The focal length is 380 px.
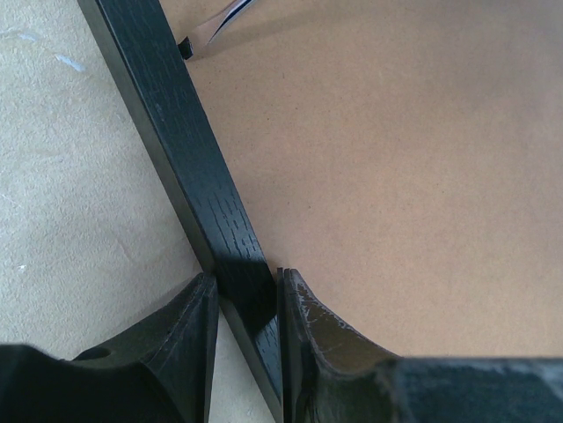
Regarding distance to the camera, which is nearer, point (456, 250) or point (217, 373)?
point (217, 373)

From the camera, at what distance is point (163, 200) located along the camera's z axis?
14.6cm

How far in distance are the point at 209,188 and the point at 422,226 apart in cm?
12.0

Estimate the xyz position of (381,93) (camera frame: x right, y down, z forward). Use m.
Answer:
(0.047, -0.055, 0.180)

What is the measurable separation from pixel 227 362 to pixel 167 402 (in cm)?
10.6

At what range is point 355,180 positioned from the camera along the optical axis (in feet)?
0.577

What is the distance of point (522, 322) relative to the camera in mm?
251

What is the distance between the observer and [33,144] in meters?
0.124

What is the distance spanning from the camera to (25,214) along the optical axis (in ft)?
0.406

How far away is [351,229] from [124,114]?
107mm

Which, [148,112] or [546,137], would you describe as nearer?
[148,112]

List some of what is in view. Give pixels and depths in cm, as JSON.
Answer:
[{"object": "board", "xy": [418, 176], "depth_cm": 19.4}]

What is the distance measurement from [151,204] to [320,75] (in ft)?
0.291

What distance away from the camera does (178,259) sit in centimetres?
15.1

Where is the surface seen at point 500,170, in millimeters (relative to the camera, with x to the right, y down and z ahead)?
(129, -24, 226)

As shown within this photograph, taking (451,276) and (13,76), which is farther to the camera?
(451,276)

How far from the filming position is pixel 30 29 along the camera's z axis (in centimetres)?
12.1

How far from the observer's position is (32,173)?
12.4 cm
